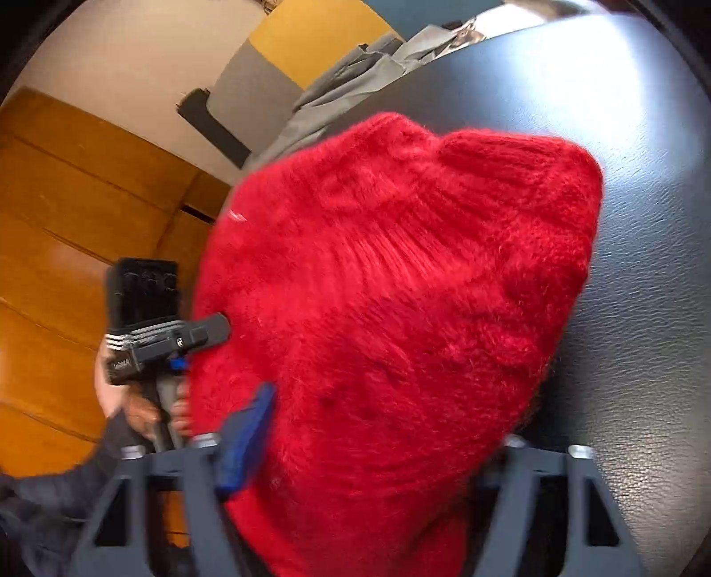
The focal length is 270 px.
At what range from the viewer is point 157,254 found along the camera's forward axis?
1.058m

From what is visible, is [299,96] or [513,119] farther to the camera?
[299,96]

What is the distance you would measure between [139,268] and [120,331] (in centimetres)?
6.3

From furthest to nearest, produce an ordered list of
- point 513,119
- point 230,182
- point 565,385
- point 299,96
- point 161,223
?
point 230,182 → point 161,223 → point 299,96 → point 513,119 → point 565,385

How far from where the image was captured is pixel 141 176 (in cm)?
101.1

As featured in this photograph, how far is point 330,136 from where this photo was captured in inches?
15.94

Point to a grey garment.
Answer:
(355, 75)

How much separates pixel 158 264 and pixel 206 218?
1.331 m

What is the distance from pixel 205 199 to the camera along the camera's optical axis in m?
1.317

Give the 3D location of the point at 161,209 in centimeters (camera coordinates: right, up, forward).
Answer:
(-101.8, 52.8, 109.5)

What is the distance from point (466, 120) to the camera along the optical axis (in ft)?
0.652

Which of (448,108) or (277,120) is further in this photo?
(277,120)

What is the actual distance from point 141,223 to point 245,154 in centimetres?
63.2

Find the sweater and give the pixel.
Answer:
[400, 310]

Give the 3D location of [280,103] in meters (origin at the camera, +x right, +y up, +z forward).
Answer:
(-0.283, 0.790, 0.791)

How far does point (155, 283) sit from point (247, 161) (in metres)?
1.165

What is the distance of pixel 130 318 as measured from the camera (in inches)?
7.55

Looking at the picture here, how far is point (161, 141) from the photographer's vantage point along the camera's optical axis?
1.070 meters

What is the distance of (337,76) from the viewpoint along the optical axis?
60.4cm
